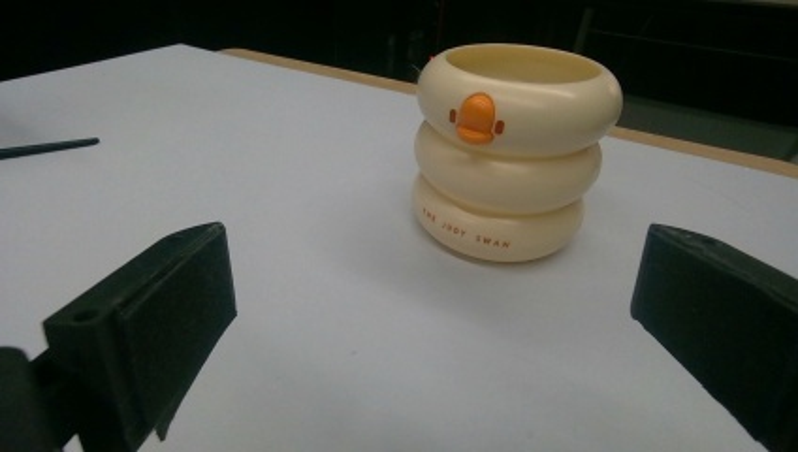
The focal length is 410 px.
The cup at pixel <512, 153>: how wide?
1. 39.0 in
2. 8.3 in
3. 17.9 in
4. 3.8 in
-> 4
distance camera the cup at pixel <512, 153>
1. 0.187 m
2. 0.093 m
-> 1
